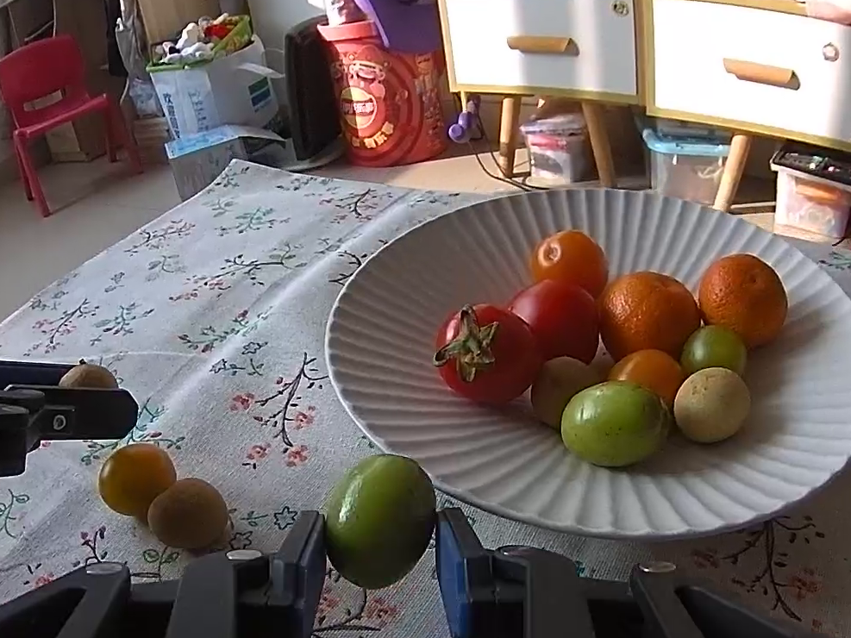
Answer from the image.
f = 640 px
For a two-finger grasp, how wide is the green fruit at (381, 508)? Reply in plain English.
The green fruit at (381, 508) has a width of 1.1 in.
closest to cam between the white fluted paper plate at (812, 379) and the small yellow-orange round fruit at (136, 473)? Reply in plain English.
Comparing the white fluted paper plate at (812, 379) with the small yellow-orange round fruit at (136, 473), the nearer to the camera is the white fluted paper plate.
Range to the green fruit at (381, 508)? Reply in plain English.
The photo places the green fruit at (381, 508) at a depth of 5.1 in.
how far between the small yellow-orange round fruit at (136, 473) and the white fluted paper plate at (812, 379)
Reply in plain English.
The real-world distance between the small yellow-orange round fruit at (136, 473) and the white fluted paper plate at (812, 379) is approximately 9.9 in.
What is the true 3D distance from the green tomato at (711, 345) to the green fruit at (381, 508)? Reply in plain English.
The green tomato at (711, 345) and the green fruit at (381, 508) sit about 5.6 in from each other.
